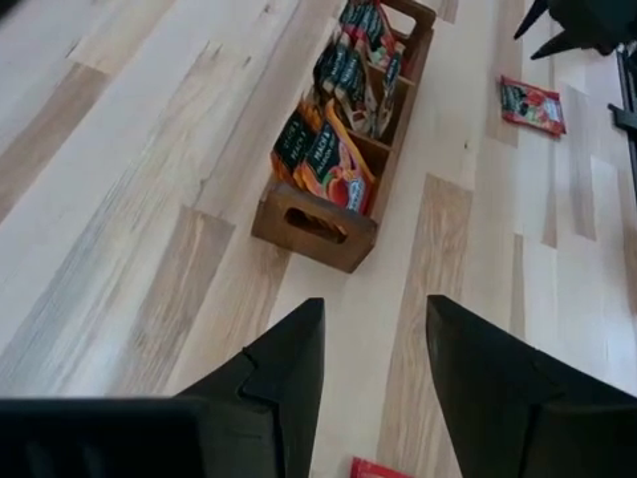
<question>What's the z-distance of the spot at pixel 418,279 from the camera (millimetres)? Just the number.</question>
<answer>325</answer>
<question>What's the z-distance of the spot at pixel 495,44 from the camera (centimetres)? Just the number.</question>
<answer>49.0</answer>
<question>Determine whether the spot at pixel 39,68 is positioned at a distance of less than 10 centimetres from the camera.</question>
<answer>no</answer>
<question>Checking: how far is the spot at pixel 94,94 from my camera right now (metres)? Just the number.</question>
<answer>0.328</answer>
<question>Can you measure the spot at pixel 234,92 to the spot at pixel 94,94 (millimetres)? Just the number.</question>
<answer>104</answer>
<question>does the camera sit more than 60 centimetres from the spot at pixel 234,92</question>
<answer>no</answer>
